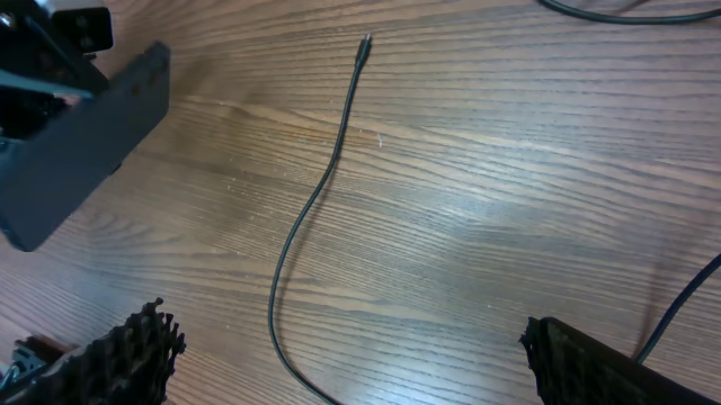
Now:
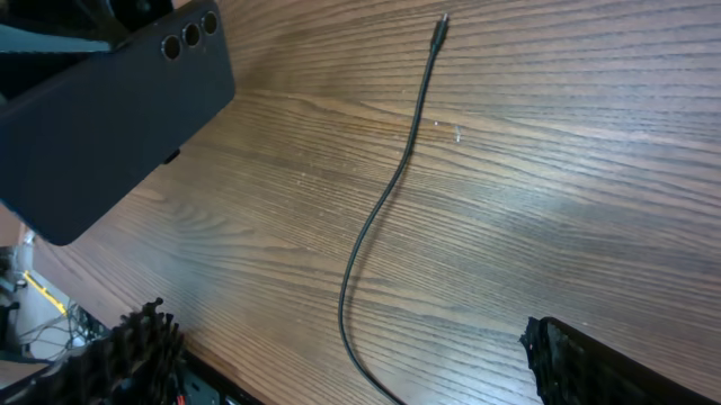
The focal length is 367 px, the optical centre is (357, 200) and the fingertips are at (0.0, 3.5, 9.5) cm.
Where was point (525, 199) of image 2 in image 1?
[438, 198]
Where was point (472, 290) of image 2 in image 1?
[394, 284]
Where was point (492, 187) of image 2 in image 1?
[410, 188]
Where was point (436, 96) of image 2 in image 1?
[361, 106]
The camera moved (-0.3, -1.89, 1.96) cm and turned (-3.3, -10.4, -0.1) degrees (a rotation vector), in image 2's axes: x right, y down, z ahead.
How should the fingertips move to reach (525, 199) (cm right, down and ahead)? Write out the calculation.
In image 1: (438, 198)
Lens distortion: small
Corrected for the turn = (438, 198) rotated by (3.3, 10.4, 0.1) degrees = (512, 176)
Parallax in y = 176 - 199 = -23 px
Pixels from centre = 176 - 200 = -24 px
Depth = (focal length * move down - pixels from centre * move ahead) / parallax = (367 * (-1.89) - (-24) * 1.96) / (-23) = (-693.63 - (-47.04)) / (-23) = -646.59 / (-23) = 28.1 cm
Right of the camera = (x - centre x) * depth / focal length = (525 - 357) * 28.1 / 367 = 12.9 cm
Down from the camera = (y - centre y) * depth / focal length = (199 - 200) * 28.1 / 367 = -0.1 cm
From the fingertips = (right, down, depth) - fingertips = (12.9, -0.1, 28.1) - (0.0, 3.5, 9.5) = (12.9, -3.6, 18.6) cm
Would the fingertips close on that exact spot? no
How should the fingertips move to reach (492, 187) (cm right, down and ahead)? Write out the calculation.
In image 1: (410, 188)
Lens distortion: small
Corrected for the turn = (410, 188) rotated by (3.3, 10.4, 0.1) degrees = (481, 166)
Parallax in y = 166 - 187 = -21 px
Pixels from centre = 166 - 200 = -34 px
Depth = (focal length * move down - pixels from centre * move ahead) / parallax = (367 * (-1.89) - (-34) * 1.96) / (-21) = (-693.63 - (-66.64)) / (-21) = -626.99 / (-21) = 29.9 cm
Right of the camera = (x - centre x) * depth / focal length = (492 - 357) * 29.9 / 367 = 11.0 cm
Down from the camera = (y - centre y) * depth / focal length = (187 - 200) * 29.9 / 367 = -1.1 cm
From the fingertips = (right, down, depth) - fingertips = (11.0, -1.1, 29.9) - (0.0, 3.5, 9.5) = (11.0, -4.6, 20.4) cm
Would the fingertips close on that exact spot? no
